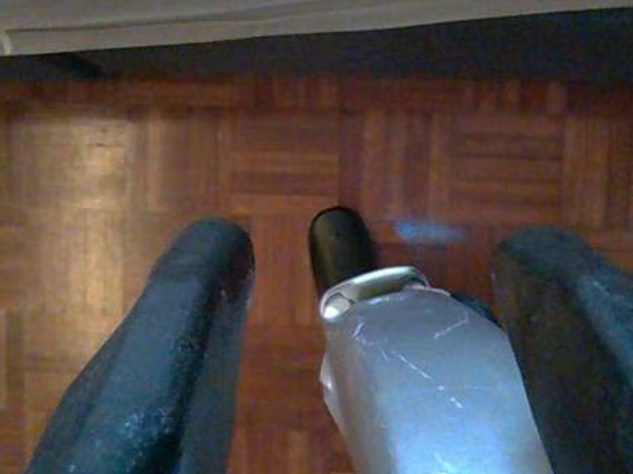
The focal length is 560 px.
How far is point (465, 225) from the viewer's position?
2.112ft

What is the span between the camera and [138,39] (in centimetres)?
39.9

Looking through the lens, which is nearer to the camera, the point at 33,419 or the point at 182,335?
the point at 182,335

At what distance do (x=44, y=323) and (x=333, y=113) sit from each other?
1.395ft

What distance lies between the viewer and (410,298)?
0.336 metres

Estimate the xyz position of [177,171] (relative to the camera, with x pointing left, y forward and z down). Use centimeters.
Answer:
(16.3, 66.1, -7.7)

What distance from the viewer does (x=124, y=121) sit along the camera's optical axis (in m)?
0.660

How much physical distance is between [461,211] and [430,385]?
49.9cm

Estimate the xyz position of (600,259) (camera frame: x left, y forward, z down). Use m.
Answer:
(-0.042, 0.081, 0.003)

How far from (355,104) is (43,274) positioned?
0.422 m

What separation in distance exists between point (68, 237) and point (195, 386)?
675mm

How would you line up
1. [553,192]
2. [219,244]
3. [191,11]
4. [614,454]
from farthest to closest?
1. [553,192]
2. [191,11]
3. [219,244]
4. [614,454]

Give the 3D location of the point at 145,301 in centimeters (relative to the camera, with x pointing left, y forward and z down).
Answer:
(2.2, 7.3, 0.8)

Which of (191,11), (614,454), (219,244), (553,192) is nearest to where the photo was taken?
(614,454)

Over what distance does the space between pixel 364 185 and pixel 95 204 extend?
318 mm

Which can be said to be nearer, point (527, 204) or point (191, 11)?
point (191, 11)

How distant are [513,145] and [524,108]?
44 millimetres

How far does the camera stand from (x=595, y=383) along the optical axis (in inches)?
2.63

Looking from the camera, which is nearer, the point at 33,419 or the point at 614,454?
the point at 614,454

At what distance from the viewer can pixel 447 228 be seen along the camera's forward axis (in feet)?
2.120

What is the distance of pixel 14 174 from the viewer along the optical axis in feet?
2.213

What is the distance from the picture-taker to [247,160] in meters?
0.655

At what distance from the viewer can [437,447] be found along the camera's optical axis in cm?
14.1
